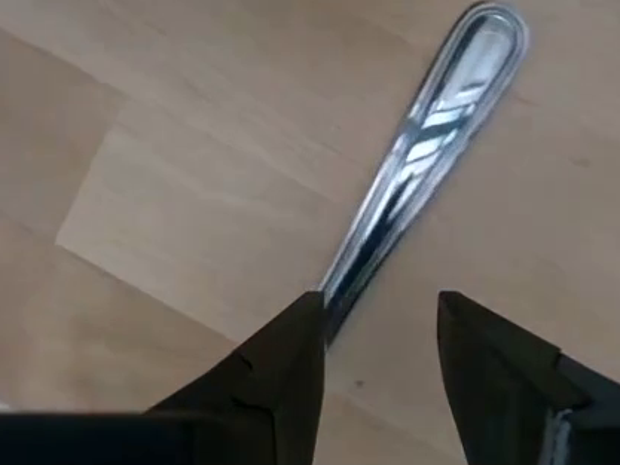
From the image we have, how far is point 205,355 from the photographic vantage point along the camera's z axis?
0.441 ft

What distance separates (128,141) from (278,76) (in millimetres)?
46

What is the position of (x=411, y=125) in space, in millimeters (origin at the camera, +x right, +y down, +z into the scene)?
(27, -28, 126)

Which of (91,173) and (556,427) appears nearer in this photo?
(556,427)

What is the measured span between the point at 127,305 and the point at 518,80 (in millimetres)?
122

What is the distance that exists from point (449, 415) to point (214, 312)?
0.225 ft

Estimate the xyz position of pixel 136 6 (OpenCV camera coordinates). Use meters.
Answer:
(-0.048, -0.063, 0.137)

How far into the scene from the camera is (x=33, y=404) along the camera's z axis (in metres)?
0.141

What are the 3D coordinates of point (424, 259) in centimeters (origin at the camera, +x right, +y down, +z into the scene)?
(3.0, 0.7, 12.6)

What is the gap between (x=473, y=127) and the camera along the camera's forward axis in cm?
12.3

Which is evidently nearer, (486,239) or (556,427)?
(556,427)

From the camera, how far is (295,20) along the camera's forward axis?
130mm

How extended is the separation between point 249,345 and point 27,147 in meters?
0.105

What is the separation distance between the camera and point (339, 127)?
12.9cm

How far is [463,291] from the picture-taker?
0.124m

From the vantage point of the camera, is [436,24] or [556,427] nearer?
[556,427]

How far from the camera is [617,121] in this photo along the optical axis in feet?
0.389

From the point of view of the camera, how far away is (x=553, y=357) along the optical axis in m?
0.068

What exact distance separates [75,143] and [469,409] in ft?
0.404

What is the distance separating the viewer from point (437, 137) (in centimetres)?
12.5

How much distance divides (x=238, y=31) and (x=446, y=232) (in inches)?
3.09
